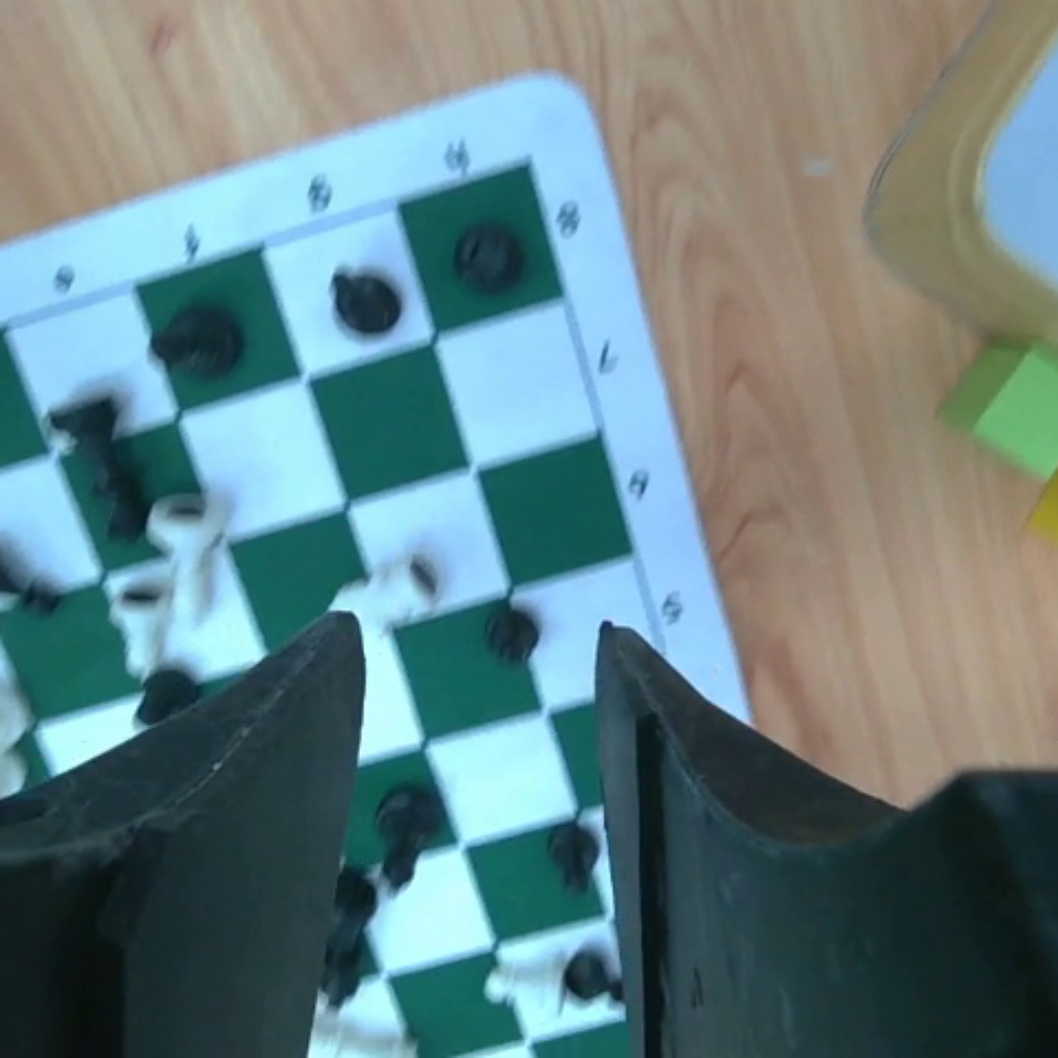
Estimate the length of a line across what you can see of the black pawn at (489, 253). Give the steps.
Physical span: about 1.9 cm
Edge pixels: (489, 223), (489, 294)
Apparent span = 294 - 223 = 71 px
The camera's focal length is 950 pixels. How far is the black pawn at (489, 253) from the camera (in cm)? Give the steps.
Depth = focal length * physical span / apparent span = 950 * 1.9 / 71 = 25.4 cm
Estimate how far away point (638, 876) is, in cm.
9.7
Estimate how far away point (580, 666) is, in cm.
27.6
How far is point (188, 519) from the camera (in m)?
0.25
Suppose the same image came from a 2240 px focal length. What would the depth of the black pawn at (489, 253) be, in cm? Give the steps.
Depth = focal length * physical span / apparent span = 2240 * 1.9 / 71 = 59.9 cm
